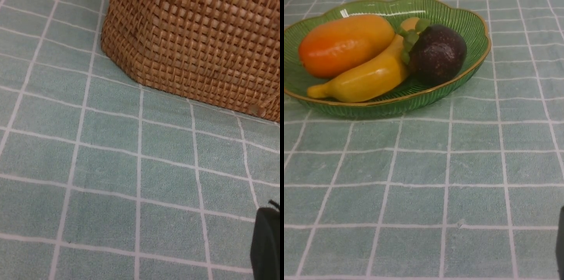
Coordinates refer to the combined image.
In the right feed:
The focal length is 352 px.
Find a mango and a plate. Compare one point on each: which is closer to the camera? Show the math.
Mango: at (345, 43), depth ≈ 36.6 cm
Plate: at (377, 107), depth ≈ 32.1 cm
Compare the depths: 32.1 < 36.6
Closer to the camera: plate
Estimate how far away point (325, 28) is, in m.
0.38
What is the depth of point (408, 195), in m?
0.28
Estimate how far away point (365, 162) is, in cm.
31.1
